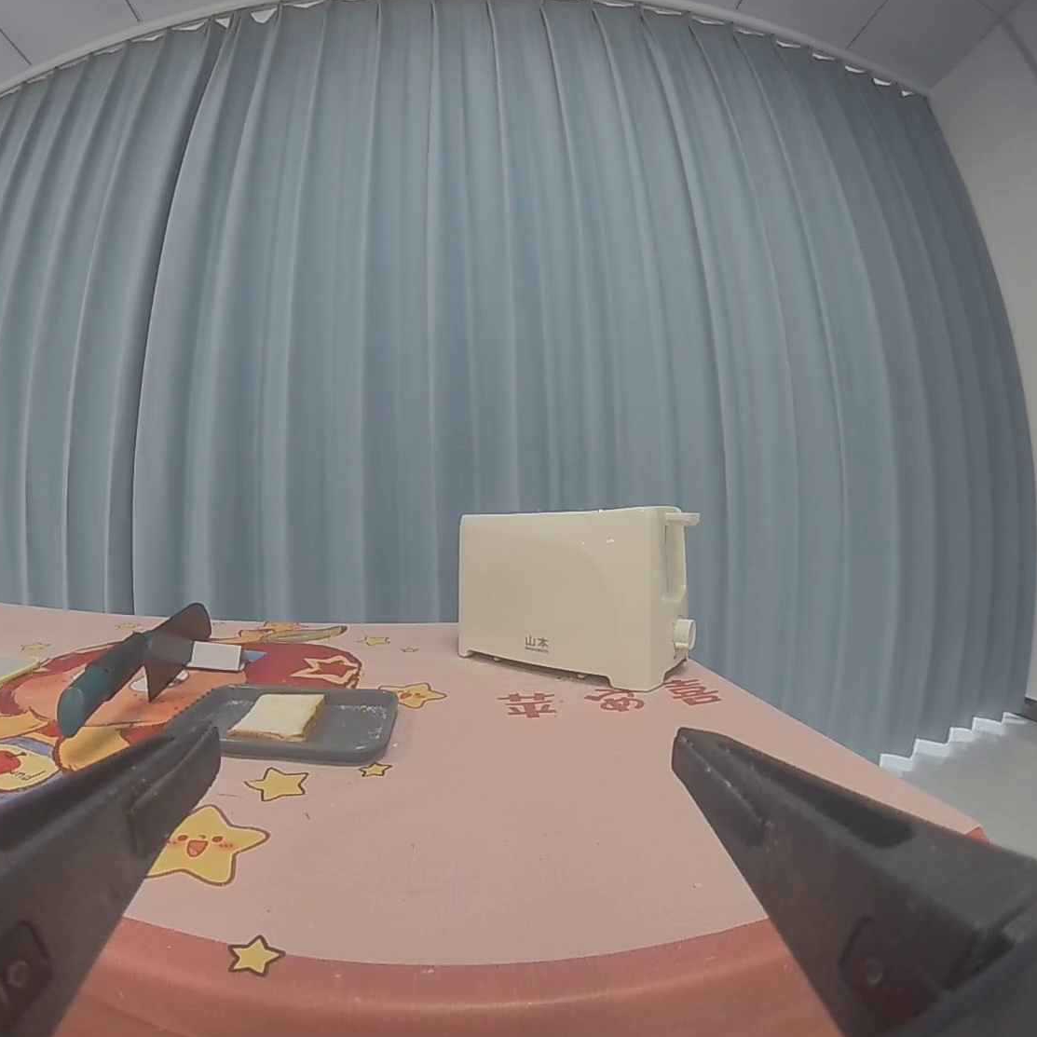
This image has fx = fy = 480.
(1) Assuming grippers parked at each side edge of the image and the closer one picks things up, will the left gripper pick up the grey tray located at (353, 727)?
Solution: Yes
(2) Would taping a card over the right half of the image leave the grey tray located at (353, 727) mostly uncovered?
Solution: Yes
